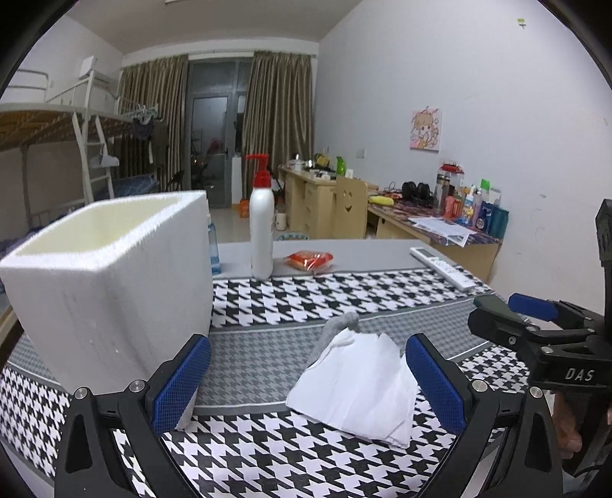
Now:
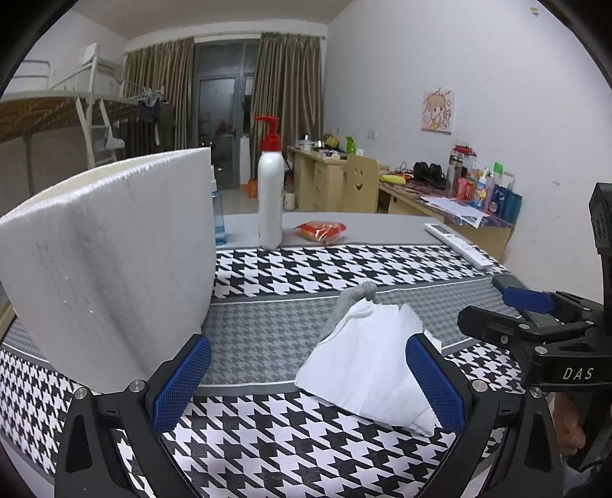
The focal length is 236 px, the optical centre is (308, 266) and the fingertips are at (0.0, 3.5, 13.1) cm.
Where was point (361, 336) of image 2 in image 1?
[344, 362]
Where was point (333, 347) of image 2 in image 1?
[319, 372]
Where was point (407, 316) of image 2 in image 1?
[386, 343]
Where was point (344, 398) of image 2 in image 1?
[329, 415]
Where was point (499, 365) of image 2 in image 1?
[486, 376]
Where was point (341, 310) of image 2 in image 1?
[326, 338]
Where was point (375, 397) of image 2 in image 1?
[355, 415]
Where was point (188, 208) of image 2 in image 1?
[188, 252]
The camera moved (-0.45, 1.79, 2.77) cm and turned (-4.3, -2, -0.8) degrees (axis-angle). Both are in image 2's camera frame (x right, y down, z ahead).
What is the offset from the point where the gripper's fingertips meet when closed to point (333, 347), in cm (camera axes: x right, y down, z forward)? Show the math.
Same point in image 1: (319, 372)
Lens distortion: small
Without the rotation = (319, 372) rotated by (4.3, 2, 0.8) degrees = (326, 352)
Shift in x = 326 - 333 = -7 px, too small to triangulate
Estimated depth ≈ 18.6 cm
Right of the camera ≈ 2.1 cm
Down from the camera ≈ 6.7 cm
From the fingertips = (right, down, depth) - fingertips = (2.1, 6.7, 18.6) - (0.0, 3.5, 13.1) = (2.1, 3.2, 5.5) cm
Between the fingers? no
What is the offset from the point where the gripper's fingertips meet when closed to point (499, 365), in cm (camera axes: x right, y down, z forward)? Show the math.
Same point in image 1: (486, 376)
Lens distortion: too large to triangulate
Estimated depth ≈ 17.9 cm
Right of the camera ≈ 21.2 cm
Down from the camera ≈ 10.9 cm
From the fingertips = (right, down, depth) - fingertips = (21.2, 10.9, 17.9) - (0.0, 3.5, 13.1) = (21.2, 7.4, 4.8) cm
Between the fingers? no
